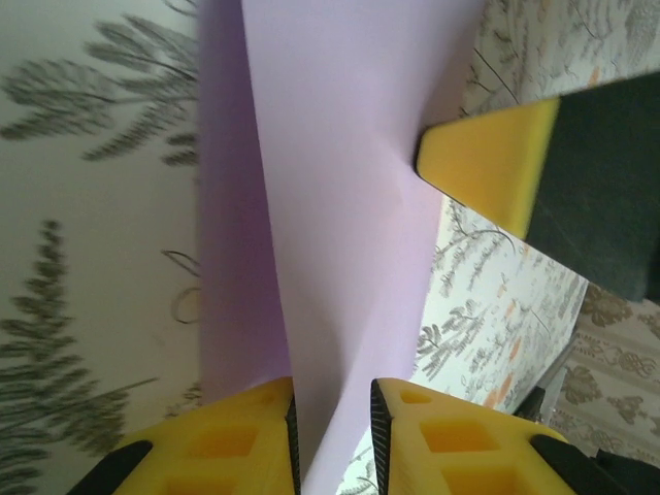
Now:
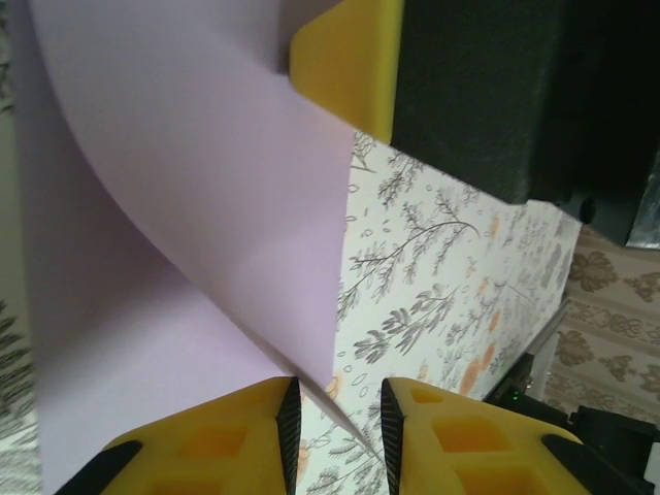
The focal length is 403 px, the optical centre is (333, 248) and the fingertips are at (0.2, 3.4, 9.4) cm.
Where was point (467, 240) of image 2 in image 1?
[503, 254]
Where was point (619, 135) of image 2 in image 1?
out of view
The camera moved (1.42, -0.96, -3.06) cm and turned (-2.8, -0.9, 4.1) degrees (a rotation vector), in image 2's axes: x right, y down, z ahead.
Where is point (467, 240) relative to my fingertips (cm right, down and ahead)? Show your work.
Same point in image 1: (503, 254)
Lens distortion: small
With the camera's turn undone = (503, 254) rotated by (2.8, 0.9, -4.1) degrees = (510, 222)
Shift in x = 510 - 467 = 43 px
Pixels from centre = 510 - 333 = 177 px
Depth = (focal length * move right - pixels from centre * move ahead) / shift = (403 * 1.42 - 177 * (-3.06)) / 43 = (572.26 - (-541.62)) / 43 = 1113.88 / 43 = 25.9 cm
Right of the camera = (x - centre x) * depth / focal length = (467 - 333) * 25.9 / 403 = 8.6 cm
Down from the camera = (y - centre y) * depth / focal length = (240 - 248) * 25.9 / 403 = -0.5 cm
Offset = (right, down, depth) - fingertips = (8.6, -0.5, 25.9) - (0.2, 3.4, 9.4) = (8.4, -3.9, 16.5) cm
Between the fingers? no
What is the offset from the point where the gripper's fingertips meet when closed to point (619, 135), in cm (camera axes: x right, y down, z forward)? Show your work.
Same point in image 1: out of view, so can't triangulate
Estimated depth ~ 7.7 cm
Right of the camera = (x - centre x) * depth / focal length = (619 - 333) * 7.7 / 403 = 5.5 cm
Down from the camera = (y - centre y) * depth / focal length = (135 - 248) * 7.7 / 403 = -2.2 cm
Offset = (right, down, depth) - fingertips = (5.5, -2.2, 7.7) - (0.2, 3.4, 9.4) = (5.3, -5.6, -1.7) cm
Between the fingers? no
